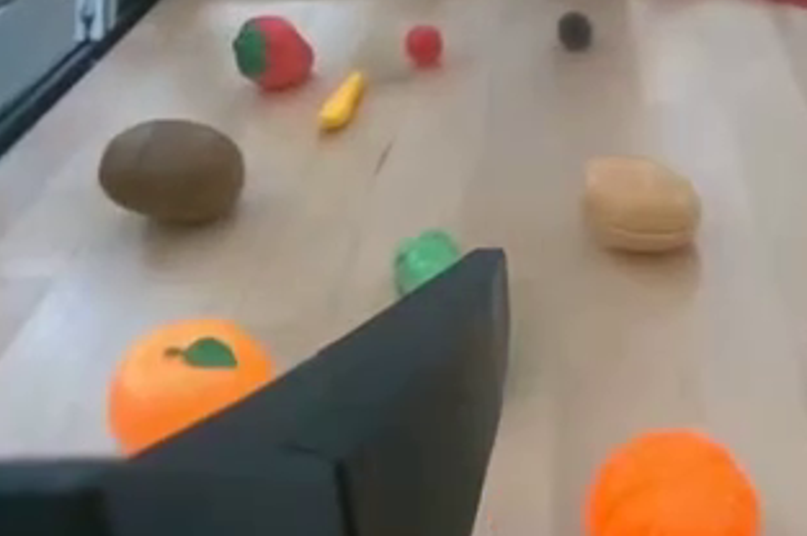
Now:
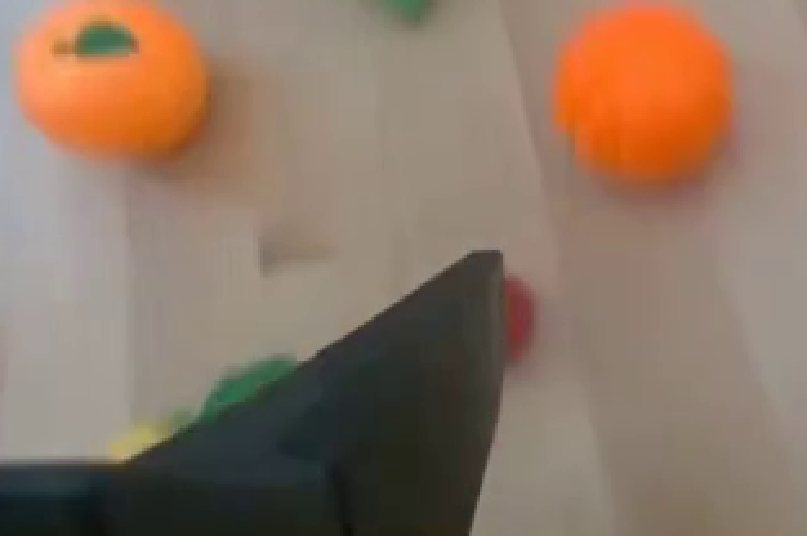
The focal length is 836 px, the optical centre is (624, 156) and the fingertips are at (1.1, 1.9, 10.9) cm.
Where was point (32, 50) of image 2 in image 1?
[146, 347]
